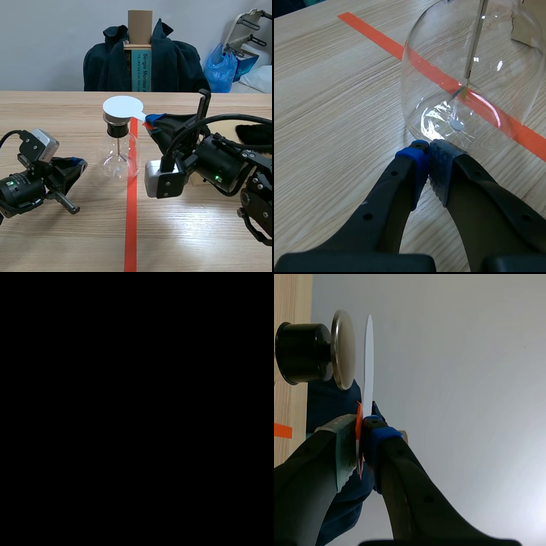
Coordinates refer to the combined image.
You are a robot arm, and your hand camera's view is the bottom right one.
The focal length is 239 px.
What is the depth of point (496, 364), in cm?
96.5
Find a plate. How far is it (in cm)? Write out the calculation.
Location: (342, 349)
Edges: (342, 310), (342, 389)
Span in the image = 389 - 310 = 79 px
True span: about 4.6 cm
Distance from the camera = focal length * true span / span in the image = 239 * 4.6 / 79 = 13.9 cm
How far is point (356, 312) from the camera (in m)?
0.873
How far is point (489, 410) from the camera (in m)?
1.065
